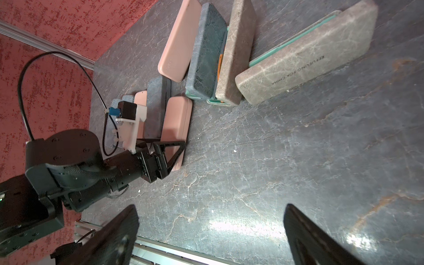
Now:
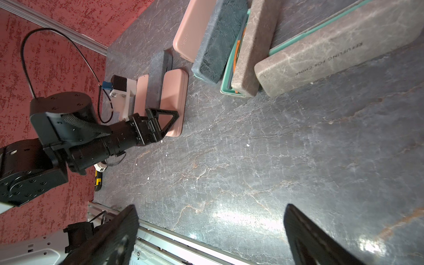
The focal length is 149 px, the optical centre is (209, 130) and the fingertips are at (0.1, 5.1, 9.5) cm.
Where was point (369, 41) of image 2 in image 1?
[329, 54]
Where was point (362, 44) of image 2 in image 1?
[324, 57]
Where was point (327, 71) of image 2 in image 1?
[299, 80]
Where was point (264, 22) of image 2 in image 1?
[241, 38]
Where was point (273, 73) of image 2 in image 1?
[252, 83]
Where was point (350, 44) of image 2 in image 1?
[314, 57]
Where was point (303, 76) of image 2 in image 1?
[279, 85]
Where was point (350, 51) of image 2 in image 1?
[315, 62]
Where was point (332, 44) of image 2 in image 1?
[299, 57]
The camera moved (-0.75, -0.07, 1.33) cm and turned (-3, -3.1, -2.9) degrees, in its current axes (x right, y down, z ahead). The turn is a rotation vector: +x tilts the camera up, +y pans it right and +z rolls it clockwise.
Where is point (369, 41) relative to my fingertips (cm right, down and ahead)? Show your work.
In image 1: (329, 54)
Lens distortion: small
Corrected for the turn = (329, 54) rotated by (3, 3.1, 2.9) degrees = (351, 47)
Parallax in x = 351 - 369 = -18 px
Pixels from centre = 351 - 209 = 142 px
Depth = (focal length × move right - pixels from centre × move ahead) / parallax = (149 × (-0.75) - 142 × 1.33) / (-18) = (-111.75 - 188.86) / (-18) = -300.61 / (-18) = 16.7 cm
Right of the camera ≈ 18.1 cm
Down from the camera ≈ -9.3 cm
Offset = (right, down, depth) - fingertips = (18.1, -9.3, 16.7) - (0.1, 5.1, 9.5) = (18.0, -14.4, 7.2) cm
Between the fingers? no
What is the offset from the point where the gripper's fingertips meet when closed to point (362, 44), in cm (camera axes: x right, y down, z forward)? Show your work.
In image 1: (324, 57)
Lens distortion: small
Corrected for the turn = (324, 57) rotated by (3, 3.1, 2.9) degrees = (345, 50)
Parallax in x = 345 - 362 = -17 px
Pixels from centre = 345 - 209 = 136 px
Depth = (focal length × move right - pixels from centre × move ahead) / parallax = (149 × (-0.75) - 136 × 1.33) / (-17) = (-111.75 - 180.88) / (-17) = -292.63 / (-17) = 17.2 cm
Right of the camera ≈ 17.7 cm
Down from the camera ≈ -9.3 cm
Offset = (right, down, depth) - fingertips = (17.7, -9.3, 17.2) - (0.1, 5.1, 9.5) = (17.6, -14.4, 7.7) cm
Between the fingers? no
